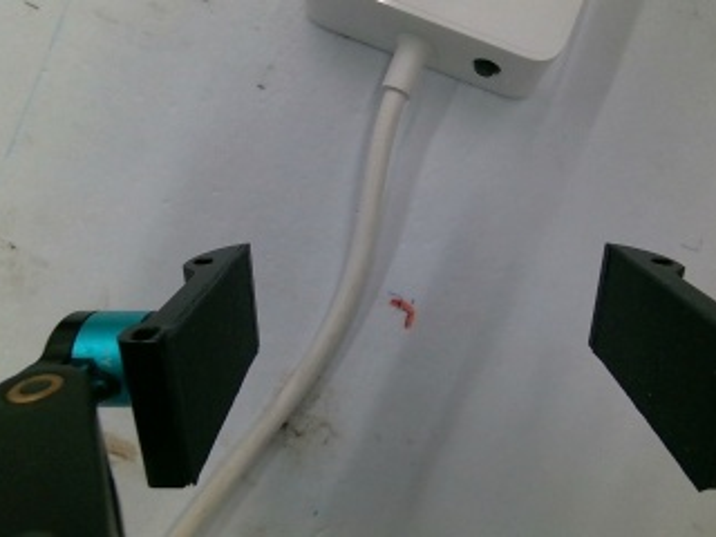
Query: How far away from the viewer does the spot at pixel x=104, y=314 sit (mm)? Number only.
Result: 85
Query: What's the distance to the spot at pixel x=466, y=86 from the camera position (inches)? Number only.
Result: 6.6
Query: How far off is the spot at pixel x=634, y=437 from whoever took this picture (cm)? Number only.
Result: 16.2
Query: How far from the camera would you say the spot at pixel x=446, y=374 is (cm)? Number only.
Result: 16.6
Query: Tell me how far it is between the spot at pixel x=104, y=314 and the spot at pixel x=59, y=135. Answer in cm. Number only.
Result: 12.4
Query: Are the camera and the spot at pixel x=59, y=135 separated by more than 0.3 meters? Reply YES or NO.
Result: NO
